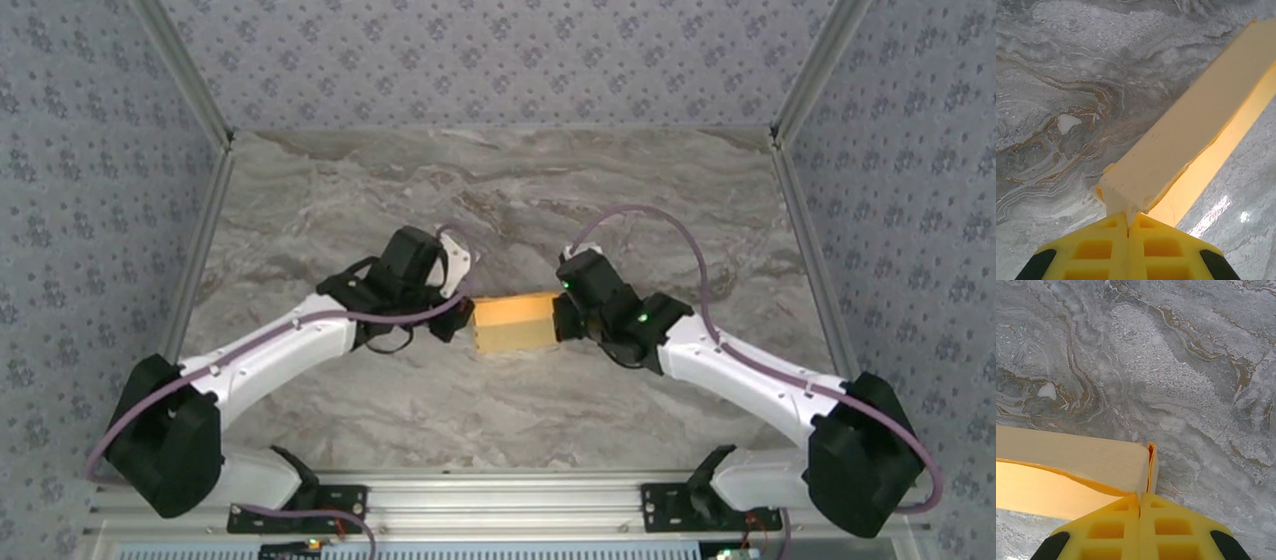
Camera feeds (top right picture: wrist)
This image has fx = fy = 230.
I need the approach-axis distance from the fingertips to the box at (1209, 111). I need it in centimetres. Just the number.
4
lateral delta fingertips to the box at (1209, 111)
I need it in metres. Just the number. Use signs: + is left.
-0.04
